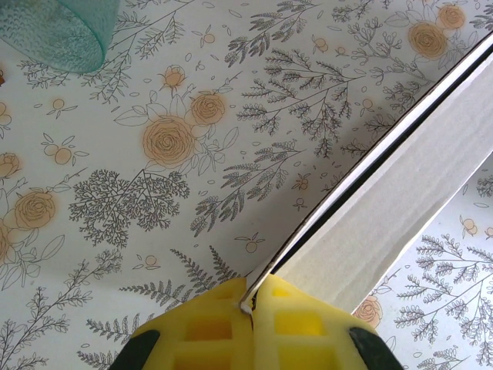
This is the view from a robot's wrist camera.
How much do the fingers need to go left or right to get in line with the teal cup at (64, 34) (centimeters)? Reply in plain English.
The lateral shift required before the jaws line up with the teal cup at (64, 34) is 15.2 centimetres left.

How far does the TCP still need to travel forward to reach the level of the teal cup at (64, 34) (centimeters)? Reply in plain English.
The teal cup at (64, 34) lies ahead of the gripper tips, along the gripper axis, by 19.9 centimetres.

The teal cup at (64, 34) - up or down from the gripper axis in the wrist image? Reply in plain English.
Per the wrist feed, pointing the jaws at the teal cup at (64, 34) needs a move up.

